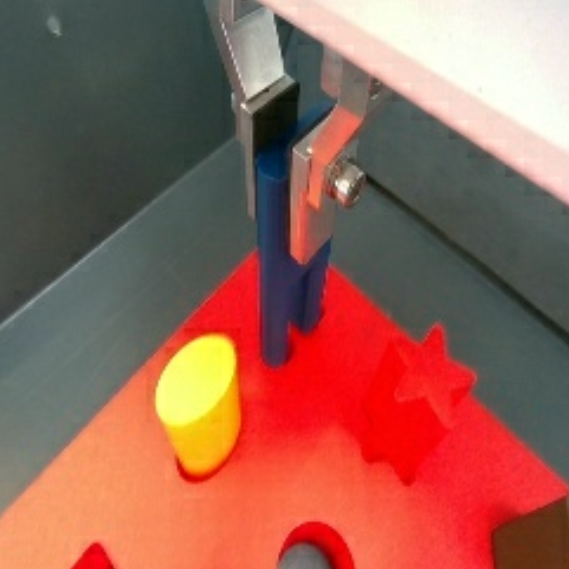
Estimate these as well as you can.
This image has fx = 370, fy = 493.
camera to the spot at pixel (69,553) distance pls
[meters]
The spot at pixel (69,553) sits about 0.156 m away.

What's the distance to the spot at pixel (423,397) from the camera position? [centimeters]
Approximately 14.4 cm.

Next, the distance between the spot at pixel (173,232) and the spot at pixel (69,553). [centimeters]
~19.3 cm

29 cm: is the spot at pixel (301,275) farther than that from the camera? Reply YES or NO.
NO

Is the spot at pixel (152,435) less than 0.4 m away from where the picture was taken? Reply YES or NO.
YES

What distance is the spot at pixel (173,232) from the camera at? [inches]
12.1 in or so.

